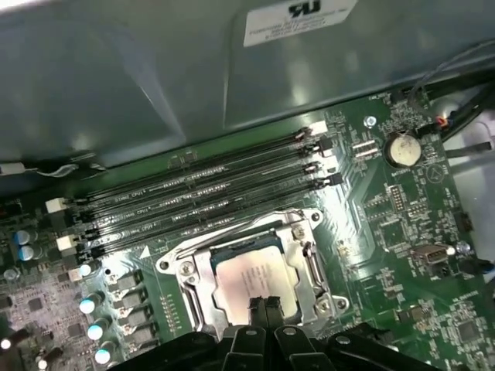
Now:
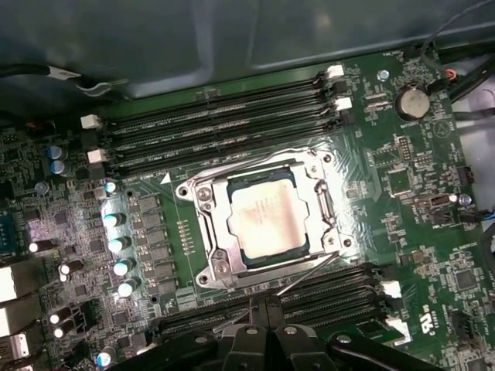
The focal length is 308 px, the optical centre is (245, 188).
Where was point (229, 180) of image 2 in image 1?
[212, 250]
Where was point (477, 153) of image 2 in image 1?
[474, 192]
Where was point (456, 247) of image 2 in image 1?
[456, 298]
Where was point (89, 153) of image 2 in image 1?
[57, 240]
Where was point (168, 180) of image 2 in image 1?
[147, 254]
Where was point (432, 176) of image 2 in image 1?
[428, 225]
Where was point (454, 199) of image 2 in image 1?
[452, 251]
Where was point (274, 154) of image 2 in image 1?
[258, 217]
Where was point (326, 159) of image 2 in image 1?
[314, 218]
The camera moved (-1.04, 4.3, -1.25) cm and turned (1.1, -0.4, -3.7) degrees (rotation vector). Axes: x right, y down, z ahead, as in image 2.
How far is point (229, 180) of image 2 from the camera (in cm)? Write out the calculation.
Same point in image 1: (212, 250)
Lens distortion: small
Corrected for the turn = (212, 250) rotated by (-1.1, 0.4, 3.7) degrees = (210, 254)
Disparity in y = 254 - 180 = 74 px
Pixels from centre = 254 - 188 = 66 px
Depth = (focal length · move down - pixels from centre · move ahead) / disparity = (308 · 4.3 - 66 · (-1.25)) / 74 = (1324.4 - (-82.5)) / 74 = 1406.9 / 74 = 19.0 cm
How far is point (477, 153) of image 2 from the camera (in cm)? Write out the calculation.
Same point in image 1: (474, 192)
Lens distortion: small
Corrected for the turn = (474, 192) rotated by (-1.1, 0.4, 3.7) degrees = (477, 213)
Disparity in y = 213 - 153 = 60 px
Pixels from centre = 213 - 188 = 25 px
Depth = (focal length · move down - pixels from centre · move ahead) / disparity = (308 · 4.3 - 25 · (-1.25)) / 60 = (1324.4 - (-31.25)) / 60 = 1355.65 / 60 = 22.6 cm
